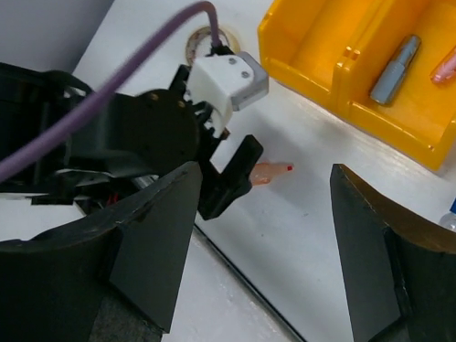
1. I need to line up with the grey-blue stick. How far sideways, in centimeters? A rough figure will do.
14 cm right
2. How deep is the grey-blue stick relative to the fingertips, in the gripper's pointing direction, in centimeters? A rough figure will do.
22 cm
